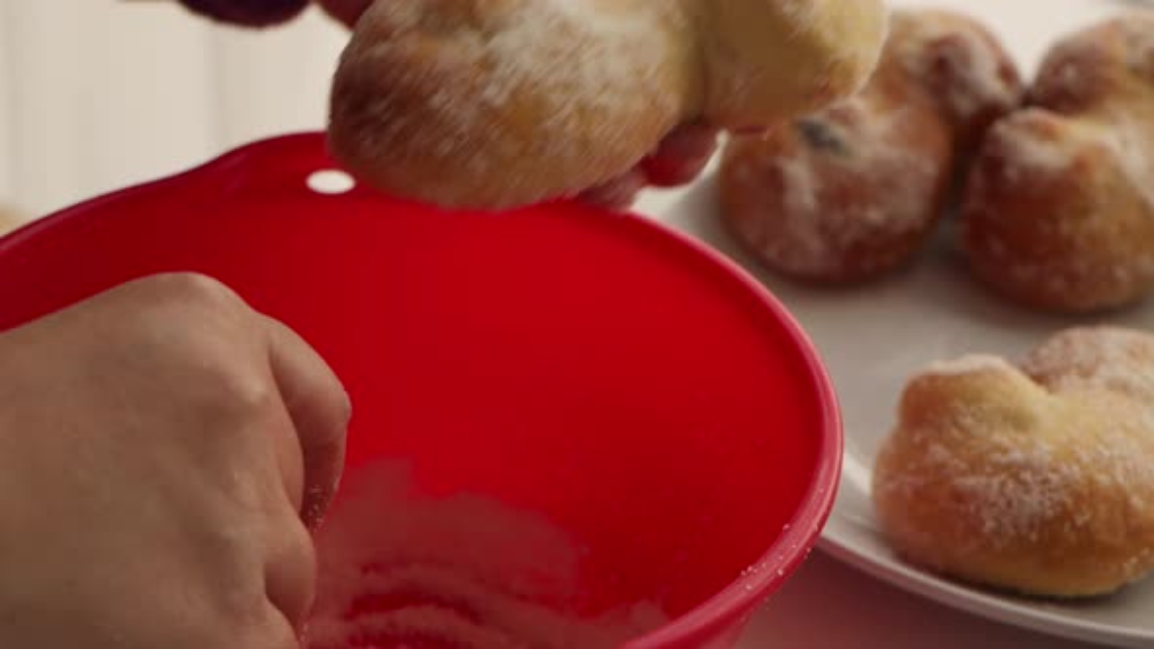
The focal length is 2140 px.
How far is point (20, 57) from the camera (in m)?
0.769
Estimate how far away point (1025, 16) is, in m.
0.820
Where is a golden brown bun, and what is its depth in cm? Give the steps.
Position in the image: (869, 157)
Opposite edges: (759, 255), (998, 43)
Apparent size = √((998 − 759)² + (255 − 43)²) = 319 px
Actual size ≈ 9.5 cm
Distance = focal length × actual size / apparent size = 2140 × 9.5 / 319 = 63.7 cm
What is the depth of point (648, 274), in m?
0.498
